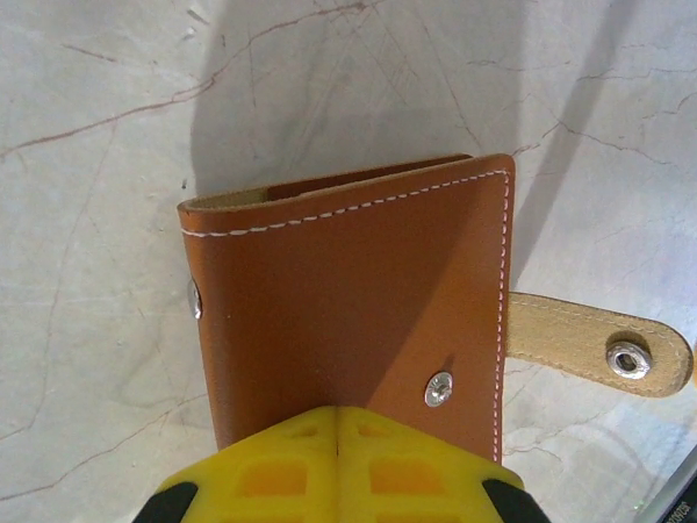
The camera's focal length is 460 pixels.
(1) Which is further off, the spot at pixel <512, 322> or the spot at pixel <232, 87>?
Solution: spot at pixel <512, 322>
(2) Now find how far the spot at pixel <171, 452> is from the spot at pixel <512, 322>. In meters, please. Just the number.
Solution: 0.095
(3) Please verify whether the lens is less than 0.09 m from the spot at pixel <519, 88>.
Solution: No.
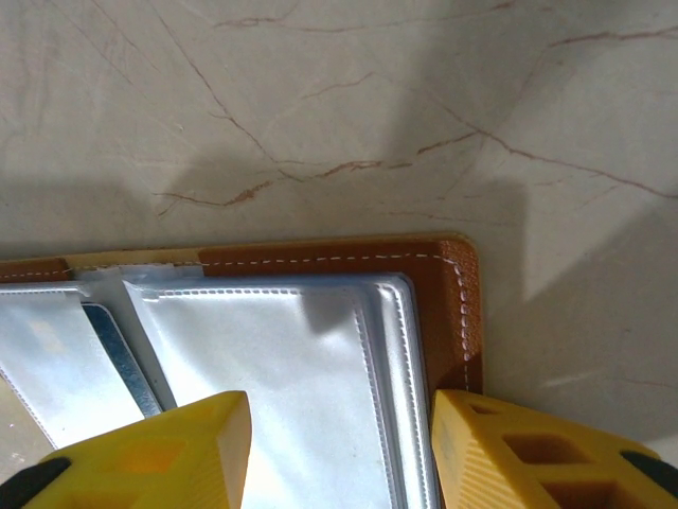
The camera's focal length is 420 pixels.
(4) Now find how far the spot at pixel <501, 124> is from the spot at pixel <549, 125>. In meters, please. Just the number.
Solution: 0.007
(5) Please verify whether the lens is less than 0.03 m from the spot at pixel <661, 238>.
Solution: No.
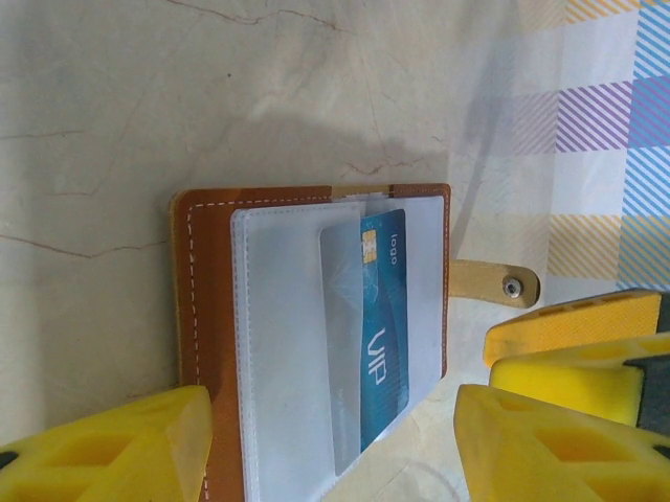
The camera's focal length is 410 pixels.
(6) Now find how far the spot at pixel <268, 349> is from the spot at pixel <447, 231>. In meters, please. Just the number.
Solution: 0.133
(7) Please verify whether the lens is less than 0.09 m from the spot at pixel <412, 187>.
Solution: No.
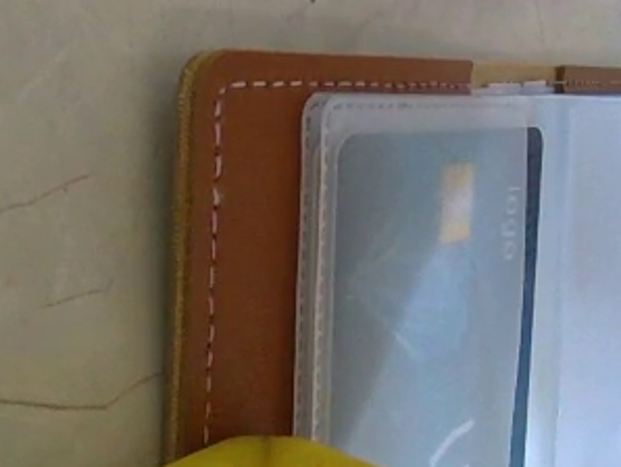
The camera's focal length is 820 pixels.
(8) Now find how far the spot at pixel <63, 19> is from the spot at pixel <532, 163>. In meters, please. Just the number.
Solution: 0.083
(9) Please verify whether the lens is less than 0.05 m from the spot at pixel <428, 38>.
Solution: No.
